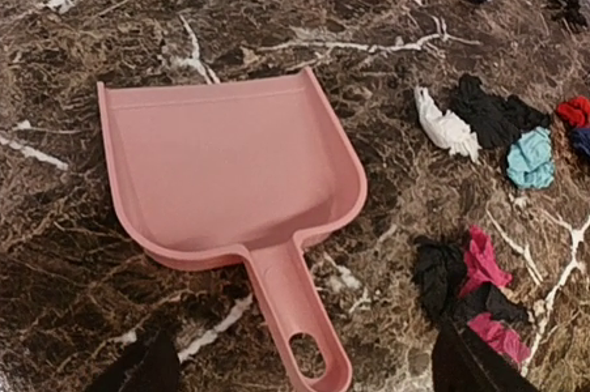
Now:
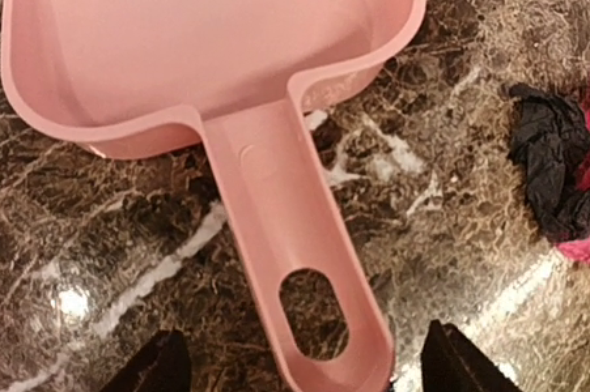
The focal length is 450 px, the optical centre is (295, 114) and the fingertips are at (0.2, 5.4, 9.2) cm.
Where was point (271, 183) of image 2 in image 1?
[283, 289]
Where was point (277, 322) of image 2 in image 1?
[291, 355]
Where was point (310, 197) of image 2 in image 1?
[304, 297]
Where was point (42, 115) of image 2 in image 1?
[146, 240]
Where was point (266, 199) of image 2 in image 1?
[281, 295]
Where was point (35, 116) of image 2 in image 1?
[144, 239]
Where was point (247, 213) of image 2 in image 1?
[272, 302]
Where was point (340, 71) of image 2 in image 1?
[321, 231]
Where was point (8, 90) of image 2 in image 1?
[123, 221]
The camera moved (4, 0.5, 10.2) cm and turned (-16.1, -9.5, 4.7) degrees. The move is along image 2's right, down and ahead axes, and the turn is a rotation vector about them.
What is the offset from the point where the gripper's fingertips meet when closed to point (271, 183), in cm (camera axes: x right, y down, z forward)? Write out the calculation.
Same point in image 1: (283, 289)
Lens distortion: small
Corrected for the turn = (283, 289) rotated by (16.1, 9.5, -4.7) degrees = (365, 153)
Disparity in x = 365 - 271 = 94 px
Pixels from centre = 365 - 295 = 70 px
Depth = (focal length × move right - pixels from centre × move ahead) / disparity = (450 × 4 - 70 × 10.2) / 94 = (1800 - 714) / 94 = 1086 / 94 = 11.6 cm
Right of the camera = (x - centre x) × depth / focal length = (271 - 295) × 11.6 / 450 = -0.6 cm
Down from the camera = (y - centre y) × depth / focal length = (183 - 114) × 11.6 / 450 = 1.8 cm
From the fingertips = (right, down, depth) - fingertips = (-0.6, 1.8, 11.6) - (0.2, 5.4, 9.2) = (-0.8, -3.6, 2.4) cm
Between the fingers? no
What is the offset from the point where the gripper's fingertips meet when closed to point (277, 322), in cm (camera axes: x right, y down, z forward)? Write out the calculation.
Same point in image 1: (291, 355)
Lens distortion: too large to triangulate
Estimated depth ≈ 9.2 cm
Right of the camera ≈ -0.4 cm
Down from the camera ≈ 4.6 cm
From the fingertips = (right, down, depth) - fingertips = (-0.4, 4.6, 9.2) - (0.2, 5.4, 9.2) = (-0.6, -0.8, 0.0) cm
Between the fingers? yes
